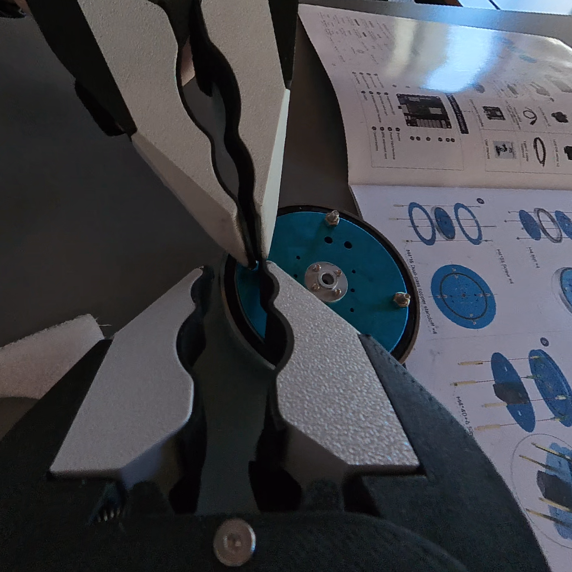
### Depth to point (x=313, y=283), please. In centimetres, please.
I'd estimate 15.8 centimetres.

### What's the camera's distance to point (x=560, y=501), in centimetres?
Close to 17.4 centimetres.

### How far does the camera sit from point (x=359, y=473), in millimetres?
I'd estimate 64 millimetres.

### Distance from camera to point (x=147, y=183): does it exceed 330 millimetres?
No

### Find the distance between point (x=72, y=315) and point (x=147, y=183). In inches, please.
Around 3.4 inches, point to point.

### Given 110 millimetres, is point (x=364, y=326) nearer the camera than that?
No

